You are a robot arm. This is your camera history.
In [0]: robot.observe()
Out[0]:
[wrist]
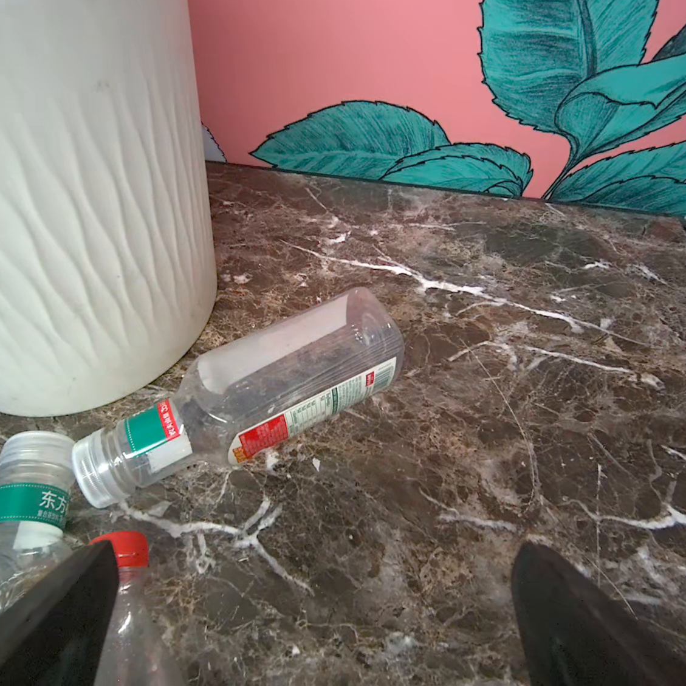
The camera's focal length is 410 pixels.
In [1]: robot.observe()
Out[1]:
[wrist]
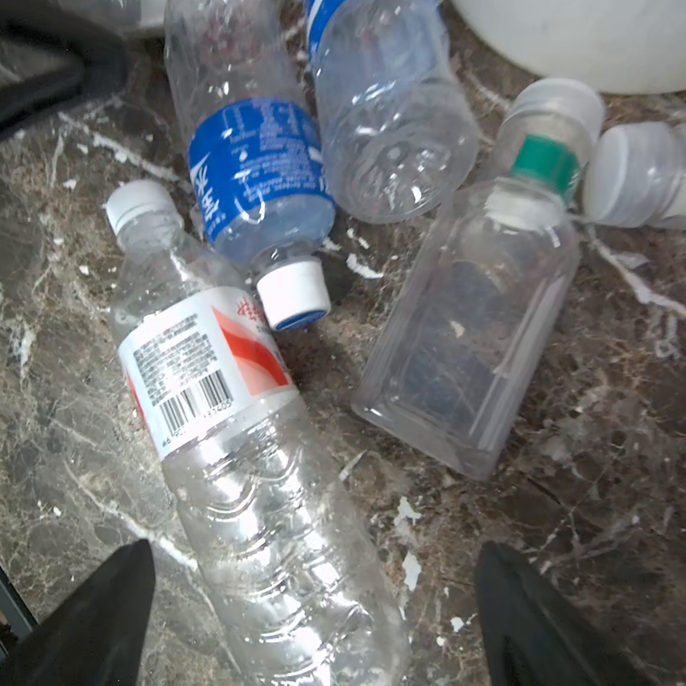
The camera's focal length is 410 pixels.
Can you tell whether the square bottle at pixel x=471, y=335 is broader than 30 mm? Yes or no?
Yes.

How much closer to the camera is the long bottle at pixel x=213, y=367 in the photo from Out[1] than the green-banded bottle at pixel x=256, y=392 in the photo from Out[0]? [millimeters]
81 mm.

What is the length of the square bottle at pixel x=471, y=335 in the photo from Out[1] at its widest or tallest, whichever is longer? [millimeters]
About 161 mm.

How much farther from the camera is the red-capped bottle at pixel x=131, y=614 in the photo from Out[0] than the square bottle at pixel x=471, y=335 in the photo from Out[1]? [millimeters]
69 mm.

